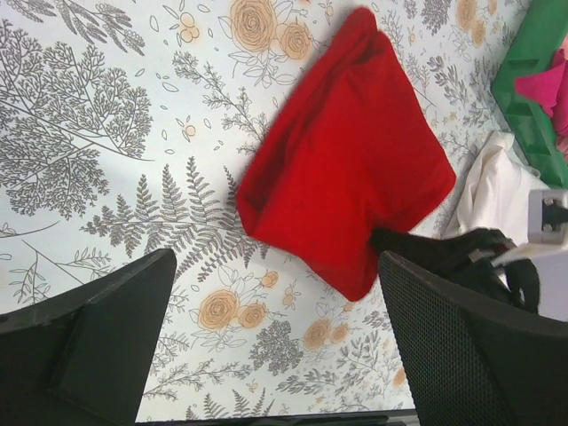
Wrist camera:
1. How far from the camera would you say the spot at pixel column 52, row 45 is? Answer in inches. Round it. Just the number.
8
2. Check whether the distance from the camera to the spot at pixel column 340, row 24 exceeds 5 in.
Yes
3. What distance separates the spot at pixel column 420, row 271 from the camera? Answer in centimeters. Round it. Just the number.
12
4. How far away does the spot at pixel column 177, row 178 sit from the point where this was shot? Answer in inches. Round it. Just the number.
10
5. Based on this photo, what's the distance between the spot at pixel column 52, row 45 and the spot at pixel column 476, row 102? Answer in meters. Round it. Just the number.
0.48
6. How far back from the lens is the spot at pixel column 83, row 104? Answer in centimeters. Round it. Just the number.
21
